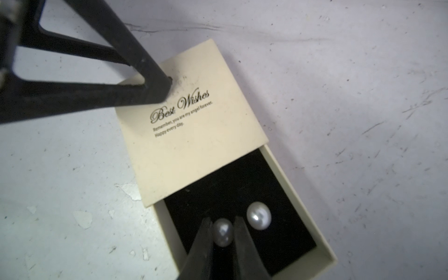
How far left or right should I steer the arm to line up with the jewelry box at x=191, y=135? (in centimeters)
left 1.9 cm
Which way in the onboard image, up or down, gets the tool pointing at the jewelry box at x=191, y=135?
a) down b) up
b
How far in front of the end effector tip, along its axis, is the jewelry box at x=191, y=135?
a) 0.6 cm b) 1.2 cm c) 2.6 cm d) 0.3 cm
c
